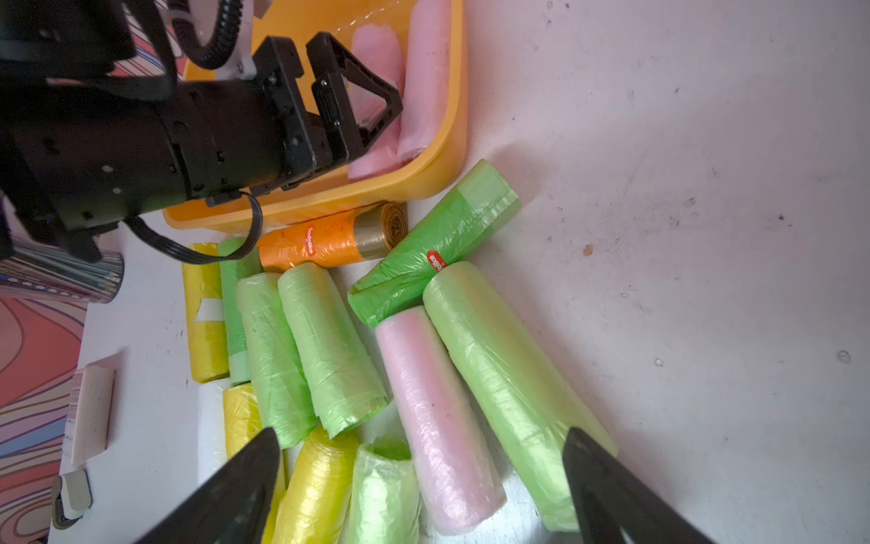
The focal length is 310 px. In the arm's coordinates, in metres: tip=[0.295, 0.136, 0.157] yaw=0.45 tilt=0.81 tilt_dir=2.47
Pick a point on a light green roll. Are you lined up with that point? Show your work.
Light green roll: at (508, 371)
Spot straight below the gripper: (493, 401)
Offset right in the picture ≈ 0.010 m
Offset up in the picture ≈ 0.016 m
Picture right, in the arm's axes = (cos(yaw), sin(yaw)) = (cos(0.45), sin(0.45)) = (0.900, 0.435)
Picture up, in the arm's axes = (-sin(yaw), cos(yaw)) = (-0.435, 0.900)
Move = offset right × picture right + offset up × picture up = 0.010 × (0.900, 0.435) + 0.016 × (-0.435, 0.900) = (0.002, 0.019) m
New position = tip + move = (0.295, 0.136) + (0.002, 0.019) = (0.297, 0.155) m
Distance to move = √(0.002² + 0.019²) = 0.019 m
Lined up (within 0.02 m)? 0.019 < 0.02, so yes
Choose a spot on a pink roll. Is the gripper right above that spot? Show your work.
Pink roll: at (432, 400)
Spot straight below the gripper: (493, 401)
Offset right in the picture ≈ -0.040 m
Offset up in the picture ≈ -0.002 m
Picture right, in the arm's axes = (cos(yaw), sin(yaw)) = (cos(0.45), sin(0.45)) = (0.900, 0.435)
Picture up, in the arm's axes = (-sin(yaw), cos(yaw)) = (-0.435, 0.900)
Move = offset right × picture right + offset up × picture up = -0.040 × (0.900, 0.435) + (-0.002) × (-0.435, 0.900) = (-0.035, -0.019) m
New position = tip + move = (0.295, 0.136) + (-0.035, -0.019) = (0.260, 0.117) m
Distance to move = √((-0.035)² + (-0.019)²) = 0.040 m
Lined up (within 0.02 m)? 0.040 ≥ 0.02, so no
